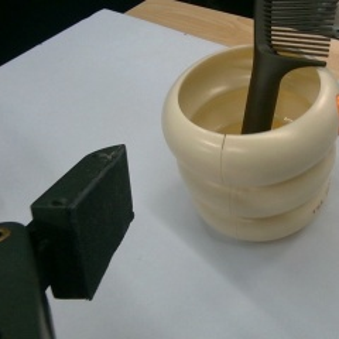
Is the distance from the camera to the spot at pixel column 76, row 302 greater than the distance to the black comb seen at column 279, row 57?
yes

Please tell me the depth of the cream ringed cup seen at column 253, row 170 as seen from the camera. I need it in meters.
0.145 m

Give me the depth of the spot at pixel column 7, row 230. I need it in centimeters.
7.5 cm

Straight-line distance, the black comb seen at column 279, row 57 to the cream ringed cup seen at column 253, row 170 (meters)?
0.069 m

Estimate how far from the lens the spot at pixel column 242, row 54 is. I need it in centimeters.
19.6 cm

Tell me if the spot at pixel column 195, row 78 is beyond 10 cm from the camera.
yes

